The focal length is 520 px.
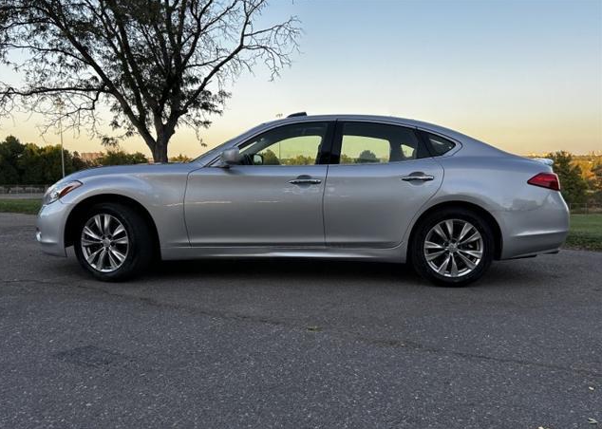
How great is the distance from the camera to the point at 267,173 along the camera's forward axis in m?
5.03

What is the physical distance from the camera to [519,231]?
4.89m

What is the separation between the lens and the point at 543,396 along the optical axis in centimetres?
261

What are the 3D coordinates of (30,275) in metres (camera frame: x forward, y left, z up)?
(5.44, 2.86, -0.65)

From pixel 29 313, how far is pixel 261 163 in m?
2.43

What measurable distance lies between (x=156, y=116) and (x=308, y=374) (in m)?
14.3

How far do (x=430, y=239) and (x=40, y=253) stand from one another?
510 centimetres

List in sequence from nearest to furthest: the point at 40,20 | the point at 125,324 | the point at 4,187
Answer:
1. the point at 125,324
2. the point at 40,20
3. the point at 4,187

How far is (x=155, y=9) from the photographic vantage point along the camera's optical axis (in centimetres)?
1359

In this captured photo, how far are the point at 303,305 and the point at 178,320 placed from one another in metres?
1.05

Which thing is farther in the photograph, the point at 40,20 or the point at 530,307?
the point at 40,20

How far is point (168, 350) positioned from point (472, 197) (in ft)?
10.3

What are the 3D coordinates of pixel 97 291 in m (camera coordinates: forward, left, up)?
(4.74, 1.88, -0.71)

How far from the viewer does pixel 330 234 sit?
498cm

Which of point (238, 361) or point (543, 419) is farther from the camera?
point (238, 361)

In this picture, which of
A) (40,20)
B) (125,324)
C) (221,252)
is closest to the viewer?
(125,324)

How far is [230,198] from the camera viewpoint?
499 centimetres

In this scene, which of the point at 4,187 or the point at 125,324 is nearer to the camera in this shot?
the point at 125,324

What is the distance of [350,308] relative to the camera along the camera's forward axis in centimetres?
422

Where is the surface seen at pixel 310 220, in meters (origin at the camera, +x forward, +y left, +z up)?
(4.95, -0.09, -0.06)

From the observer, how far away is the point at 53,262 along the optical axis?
619 cm

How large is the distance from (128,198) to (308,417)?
11.3 ft

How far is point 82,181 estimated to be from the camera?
5.17 metres
